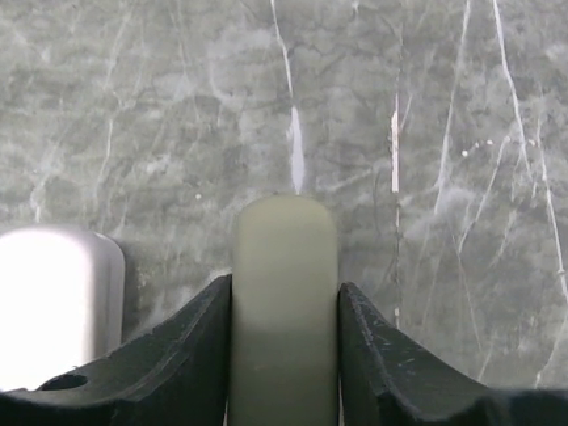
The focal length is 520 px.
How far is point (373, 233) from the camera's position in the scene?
19.6cm

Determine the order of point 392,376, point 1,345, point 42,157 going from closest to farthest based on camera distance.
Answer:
point 392,376
point 1,345
point 42,157

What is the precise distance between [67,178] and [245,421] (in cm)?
10.6

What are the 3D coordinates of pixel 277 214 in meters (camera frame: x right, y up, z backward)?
(-0.002, 0.000, -0.145)

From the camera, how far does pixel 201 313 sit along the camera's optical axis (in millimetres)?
113

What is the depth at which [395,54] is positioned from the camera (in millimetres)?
210

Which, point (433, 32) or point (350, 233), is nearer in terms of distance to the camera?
point (350, 233)

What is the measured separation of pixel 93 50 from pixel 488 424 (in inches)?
7.38

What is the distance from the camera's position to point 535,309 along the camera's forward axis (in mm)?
204

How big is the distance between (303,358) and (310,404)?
11mm

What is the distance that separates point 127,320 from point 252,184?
0.065 m

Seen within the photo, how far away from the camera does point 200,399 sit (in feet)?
0.325

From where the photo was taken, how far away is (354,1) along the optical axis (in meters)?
0.211

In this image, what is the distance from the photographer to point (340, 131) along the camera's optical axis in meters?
0.201

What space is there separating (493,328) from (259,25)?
15.1 cm

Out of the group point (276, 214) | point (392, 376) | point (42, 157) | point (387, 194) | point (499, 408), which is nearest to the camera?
point (499, 408)

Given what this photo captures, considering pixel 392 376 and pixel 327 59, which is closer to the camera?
pixel 392 376

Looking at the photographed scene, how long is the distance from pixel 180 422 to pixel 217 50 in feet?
0.485

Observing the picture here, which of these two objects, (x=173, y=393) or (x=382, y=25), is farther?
(x=382, y=25)

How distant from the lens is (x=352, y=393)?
10.4 centimetres

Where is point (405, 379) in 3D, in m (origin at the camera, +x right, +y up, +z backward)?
(0.019, -0.026, -0.079)

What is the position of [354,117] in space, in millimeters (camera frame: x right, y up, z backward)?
(28, 38, -202)

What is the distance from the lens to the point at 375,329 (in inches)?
4.08
